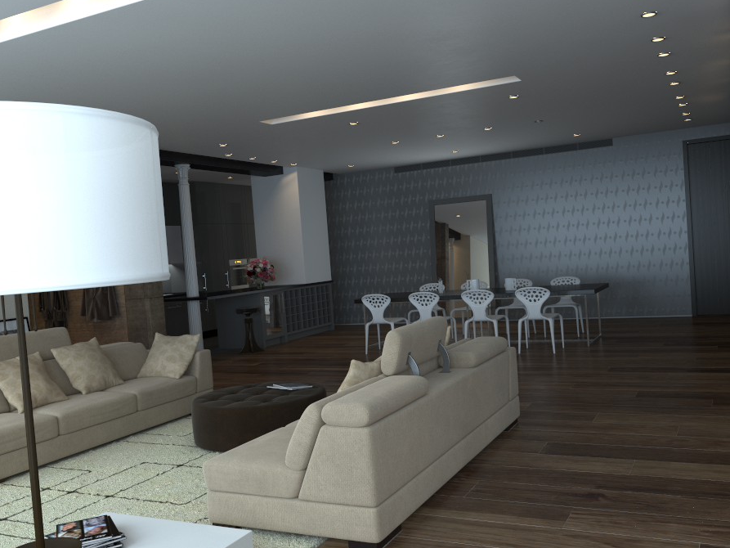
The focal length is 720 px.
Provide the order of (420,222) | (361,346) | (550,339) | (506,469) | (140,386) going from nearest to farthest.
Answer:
(506,469), (140,386), (550,339), (361,346), (420,222)

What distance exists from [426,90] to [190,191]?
7.49 metres

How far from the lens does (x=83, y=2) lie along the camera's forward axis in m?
4.57

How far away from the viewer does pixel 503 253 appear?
13.0 m

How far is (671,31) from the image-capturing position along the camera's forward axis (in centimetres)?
589

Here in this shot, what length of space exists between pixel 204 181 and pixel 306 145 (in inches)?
160

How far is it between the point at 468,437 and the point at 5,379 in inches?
138

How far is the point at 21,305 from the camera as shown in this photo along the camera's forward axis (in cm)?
170

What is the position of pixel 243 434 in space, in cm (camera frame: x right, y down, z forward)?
(-87, 115, 517)

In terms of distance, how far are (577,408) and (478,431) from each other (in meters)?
1.59

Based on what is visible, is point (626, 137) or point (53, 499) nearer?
point (53, 499)

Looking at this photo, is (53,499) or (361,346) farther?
(361,346)

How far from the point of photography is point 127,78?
6076 mm

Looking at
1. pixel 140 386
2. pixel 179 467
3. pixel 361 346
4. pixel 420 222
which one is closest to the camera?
pixel 179 467

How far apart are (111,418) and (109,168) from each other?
4.70 meters

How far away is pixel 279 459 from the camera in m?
3.64

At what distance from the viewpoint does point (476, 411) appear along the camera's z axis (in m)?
4.65

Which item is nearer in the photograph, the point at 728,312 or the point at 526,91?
the point at 526,91

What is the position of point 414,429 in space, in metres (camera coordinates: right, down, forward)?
(0.25, 0.81, 3.75)

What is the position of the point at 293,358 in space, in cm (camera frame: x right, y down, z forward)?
(-99, 118, 1012)

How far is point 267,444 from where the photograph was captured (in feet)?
12.9

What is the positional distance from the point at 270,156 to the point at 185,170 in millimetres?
1340

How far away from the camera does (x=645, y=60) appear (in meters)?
6.79
